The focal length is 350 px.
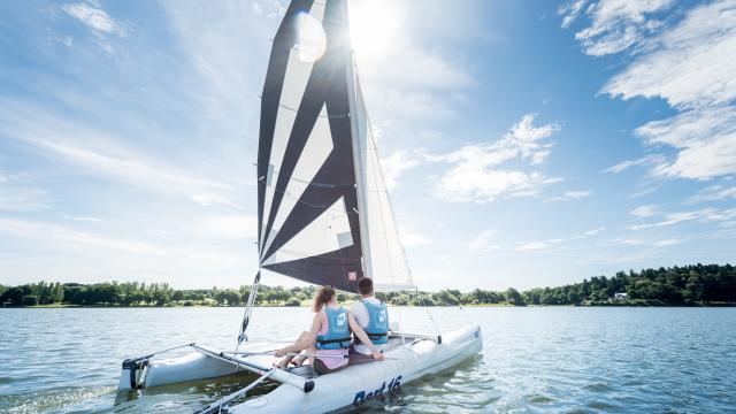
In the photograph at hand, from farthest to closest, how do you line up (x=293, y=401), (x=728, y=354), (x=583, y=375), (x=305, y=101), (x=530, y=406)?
(x=728, y=354), (x=583, y=375), (x=305, y=101), (x=530, y=406), (x=293, y=401)

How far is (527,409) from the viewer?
688 cm

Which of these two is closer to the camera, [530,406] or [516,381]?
[530,406]

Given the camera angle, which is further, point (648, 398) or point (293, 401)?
point (648, 398)

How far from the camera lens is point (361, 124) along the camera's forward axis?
9.28 metres

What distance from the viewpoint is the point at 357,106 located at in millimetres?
8719

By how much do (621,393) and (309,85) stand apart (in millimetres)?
10502

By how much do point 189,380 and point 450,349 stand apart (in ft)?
20.7

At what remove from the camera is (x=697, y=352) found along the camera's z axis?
1474 cm

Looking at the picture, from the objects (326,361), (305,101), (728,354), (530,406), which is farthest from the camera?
(728,354)

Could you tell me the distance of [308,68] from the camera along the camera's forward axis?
8.52 metres

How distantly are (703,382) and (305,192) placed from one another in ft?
38.8

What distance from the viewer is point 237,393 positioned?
435 cm

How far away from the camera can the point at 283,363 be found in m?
6.44

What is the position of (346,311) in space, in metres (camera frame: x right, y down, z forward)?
(-0.38, 1.85, 6.16)

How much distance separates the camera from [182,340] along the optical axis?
18.6m

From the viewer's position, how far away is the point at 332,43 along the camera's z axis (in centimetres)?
867

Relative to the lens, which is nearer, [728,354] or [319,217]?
[319,217]

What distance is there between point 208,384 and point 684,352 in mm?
18577

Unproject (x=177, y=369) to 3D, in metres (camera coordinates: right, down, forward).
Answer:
(-3.96, 3.39, 7.21)

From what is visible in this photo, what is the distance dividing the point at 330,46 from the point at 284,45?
1136mm

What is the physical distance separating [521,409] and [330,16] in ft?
32.2

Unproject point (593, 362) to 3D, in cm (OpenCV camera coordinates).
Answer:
(801, 552, 1227)
